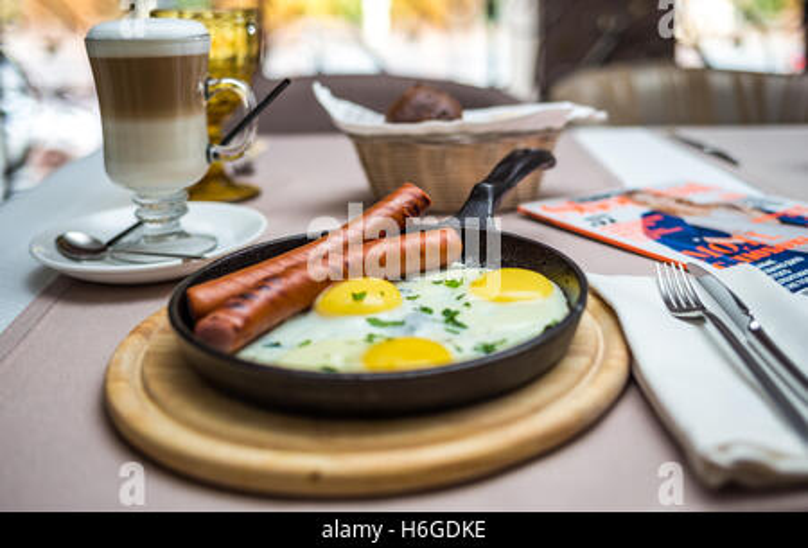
the round wooden trivet located at (345, 442) to the white napkin located at (467, 123) straight line:
413 mm
the grilled sausage located at (316, 279)–the cast iron skillet located at (413, 380) distance:
138 mm
longest side of the round wooden trivet:
234 mm
the round wooden trivet vs the white napkin located at (467, 123) closest:
the round wooden trivet
